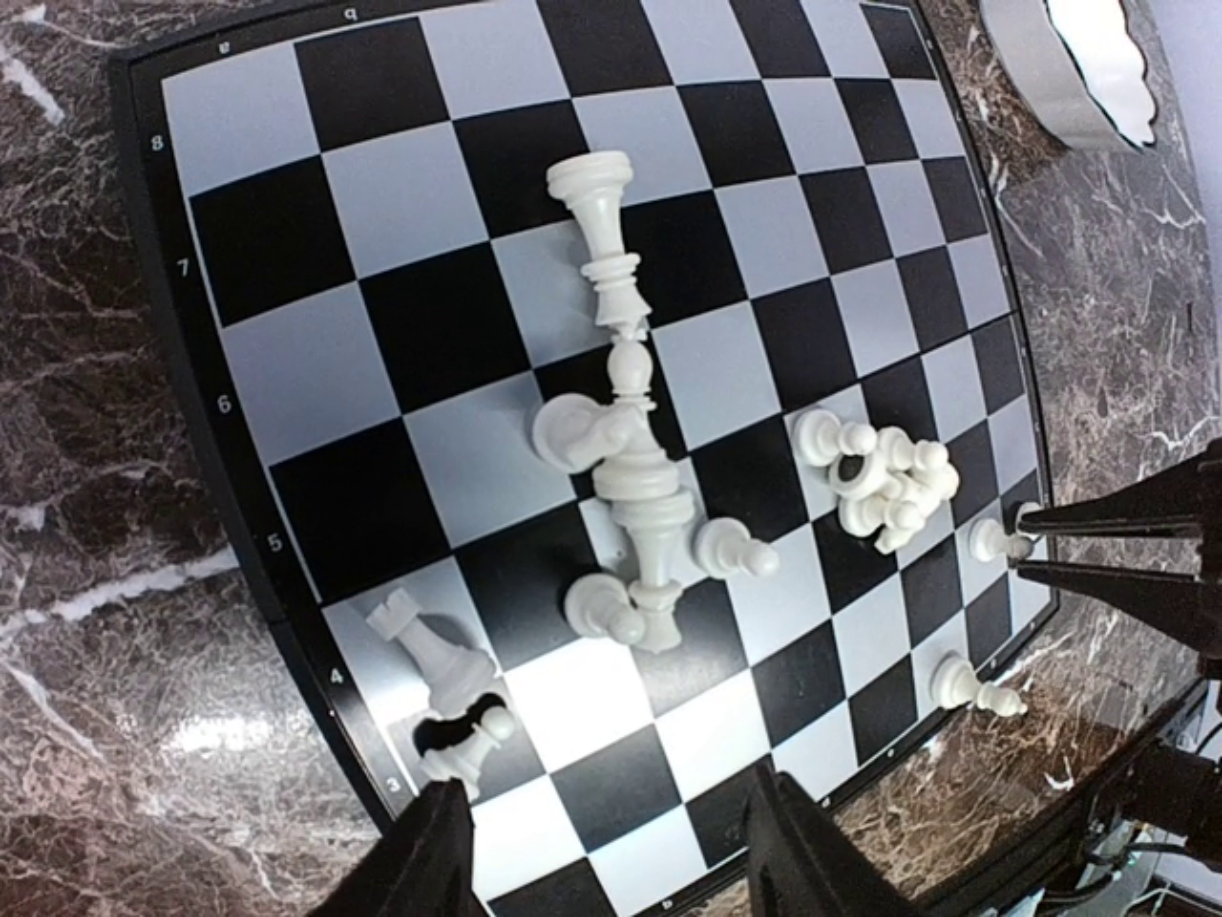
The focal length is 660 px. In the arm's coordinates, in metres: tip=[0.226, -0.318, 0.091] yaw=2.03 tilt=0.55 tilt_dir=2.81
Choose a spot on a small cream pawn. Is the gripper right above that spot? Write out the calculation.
Small cream pawn: pixel (957, 686)
Going straight down, the gripper lands at: (504, 680)
Gap right in the image: about 0.158 m
Gap up in the image: about -0.032 m
Image right, in the arm's axes = (cos(yaw), sin(yaw)) = (cos(2.03), sin(2.03)) = (-0.443, 0.896)
Image up, in the arm's axes = (-sin(yaw), cos(yaw)) = (-0.896, -0.443)
Move = gap right * image right + gap up * image up = 0.158 * (-0.443, 0.896) + (-0.032) * (-0.896, -0.443) = (-0.041, 0.156) m
Goal = tip + move = (0.226, -0.318) + (-0.041, 0.156) = (0.185, -0.162) m
Distance to move = sqrt((-0.041)^2 + 0.156^2) = 0.161 m
Lined up (within 0.02 m)? 0.161 >= 0.02, so no
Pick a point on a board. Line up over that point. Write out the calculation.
Board: pixel (363, 256)
Going straight down, the gripper lands at: (504, 680)
Gap right in the image: about -0.030 m
Gap up in the image: about 0.099 m
Image right, in the arm's axes = (cos(yaw), sin(yaw)) = (cos(2.03), sin(2.03)) = (-0.443, 0.896)
Image up, in the arm's axes = (-sin(yaw), cos(yaw)) = (-0.896, -0.443)
Move = gap right * image right + gap up * image up = -0.030 * (-0.443, 0.896) + 0.099 * (-0.896, -0.443) = (-0.075, -0.071) m
Goal = tip + move = (0.226, -0.318) + (-0.075, -0.071) = (0.151, -0.389) m
Distance to move = sqrt((-0.075)^2 + (-0.071)^2) = 0.103 m
Lined up to begin with (within 0.02 m)? 0.103 >= 0.02, so no
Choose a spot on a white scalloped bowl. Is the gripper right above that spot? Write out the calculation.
White scalloped bowl: pixel (1072, 56)
Going straight down, the gripper lands at: (504, 680)
Gap right in the image: about 0.241 m
Gap up in the image: about 0.226 m
Image right, in the arm's axes = (cos(yaw), sin(yaw)) = (cos(2.03), sin(2.03)) = (-0.443, 0.896)
Image up, in the arm's axes = (-sin(yaw), cos(yaw)) = (-0.896, -0.443)
Move = gap right * image right + gap up * image up = 0.241 * (-0.443, 0.896) + 0.226 * (-0.896, -0.443) = (-0.309, 0.116) m
Goal = tip + move = (0.226, -0.318) + (-0.309, 0.116) = (-0.083, -0.202) m
Distance to move = sqrt((-0.309)^2 + 0.116^2) = 0.330 m
Lined up (within 0.02 m)? 0.330 >= 0.02, so no
